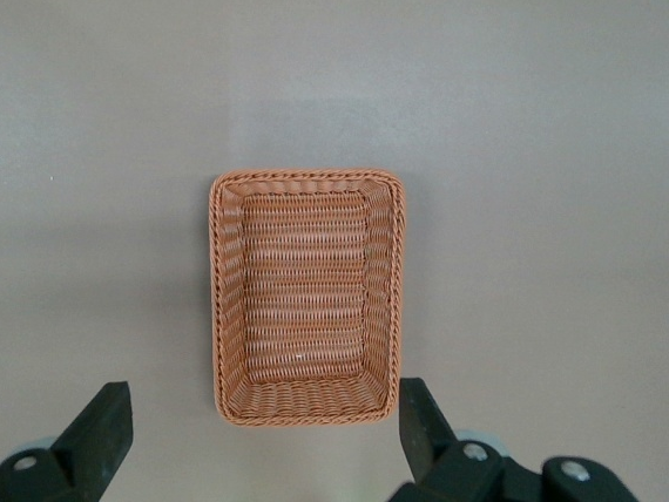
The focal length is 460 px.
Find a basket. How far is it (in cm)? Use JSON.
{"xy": [308, 241], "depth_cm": 62.7}
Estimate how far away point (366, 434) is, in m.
0.669
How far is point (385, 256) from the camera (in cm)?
59.3
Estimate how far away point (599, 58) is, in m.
0.604
